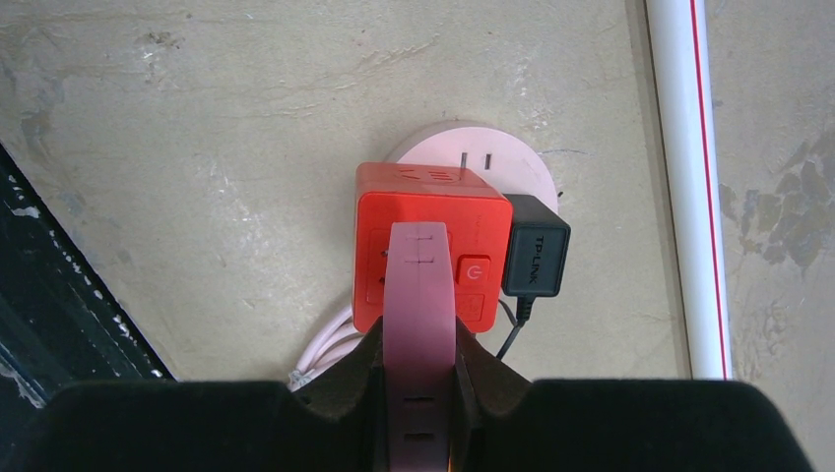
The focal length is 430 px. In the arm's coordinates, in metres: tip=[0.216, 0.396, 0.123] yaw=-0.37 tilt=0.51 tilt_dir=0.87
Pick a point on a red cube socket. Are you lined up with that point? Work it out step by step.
Red cube socket: pixel (407, 192)
Going straight down, the gripper lands at: (387, 226)
Gap right in the image ≈ -0.001 m
Gap up in the image ≈ 0.039 m
Image right, in the arm's axes = (cos(yaw), sin(yaw)) = (cos(-0.37), sin(-0.37)) = (0.932, -0.362)
Image up, in the arm's axes = (-sin(yaw), cos(yaw)) = (0.362, 0.932)
Move = gap right · image right + gap up · image up = -0.001 · (0.932, -0.362) + 0.039 · (0.362, 0.932) = (0.013, 0.037) m
Target = tip + move = (0.216, 0.396) + (0.013, 0.037) = (0.229, 0.433) m
Distance to move = √(0.013² + 0.037²) = 0.039 m
Lined up (within 0.02 m)? 0.039 ≥ 0.02, so no
